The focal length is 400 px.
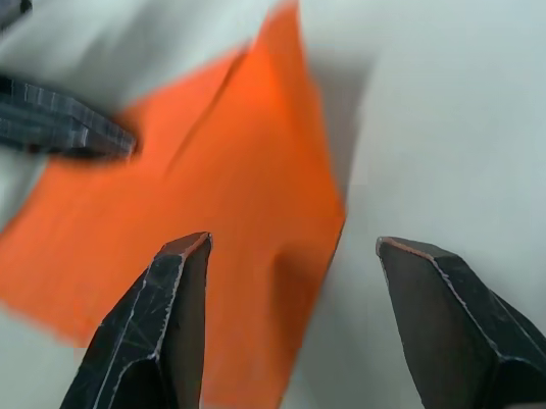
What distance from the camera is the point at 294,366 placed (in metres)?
0.12

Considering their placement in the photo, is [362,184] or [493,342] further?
[362,184]

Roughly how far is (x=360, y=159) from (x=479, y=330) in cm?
8.8

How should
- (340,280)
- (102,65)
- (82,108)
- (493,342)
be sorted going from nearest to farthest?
(493,342) < (340,280) < (82,108) < (102,65)

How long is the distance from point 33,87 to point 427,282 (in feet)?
0.57

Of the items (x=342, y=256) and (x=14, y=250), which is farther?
(x=14, y=250)

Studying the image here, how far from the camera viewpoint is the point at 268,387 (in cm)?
11.6

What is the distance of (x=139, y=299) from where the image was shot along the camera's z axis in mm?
68

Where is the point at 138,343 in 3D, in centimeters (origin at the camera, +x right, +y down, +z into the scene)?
(-2.1, 2.1, 6.1)

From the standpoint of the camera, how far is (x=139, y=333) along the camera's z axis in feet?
0.21

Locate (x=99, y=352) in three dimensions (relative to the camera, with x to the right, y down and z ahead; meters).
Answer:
(-0.027, 0.023, 0.061)

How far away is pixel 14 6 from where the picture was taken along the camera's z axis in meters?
0.18

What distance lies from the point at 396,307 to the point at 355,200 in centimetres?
4.9

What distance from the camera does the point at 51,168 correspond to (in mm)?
194

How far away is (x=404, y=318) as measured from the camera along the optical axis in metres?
0.09

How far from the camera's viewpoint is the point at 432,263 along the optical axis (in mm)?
78

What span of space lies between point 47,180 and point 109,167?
0.04 m

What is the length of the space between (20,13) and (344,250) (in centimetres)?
18.0

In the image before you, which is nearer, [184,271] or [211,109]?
[184,271]

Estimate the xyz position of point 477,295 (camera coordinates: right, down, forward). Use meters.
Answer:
(0.036, 0.016, 0.070)

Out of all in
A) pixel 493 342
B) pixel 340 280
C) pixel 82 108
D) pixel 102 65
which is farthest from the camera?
pixel 102 65

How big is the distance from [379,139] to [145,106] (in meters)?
0.11

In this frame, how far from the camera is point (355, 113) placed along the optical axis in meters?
0.15
